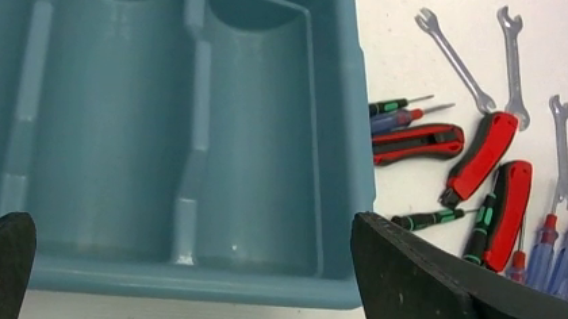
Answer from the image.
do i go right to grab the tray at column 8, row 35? No
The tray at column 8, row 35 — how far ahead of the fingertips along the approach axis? Roughly 0.250 m
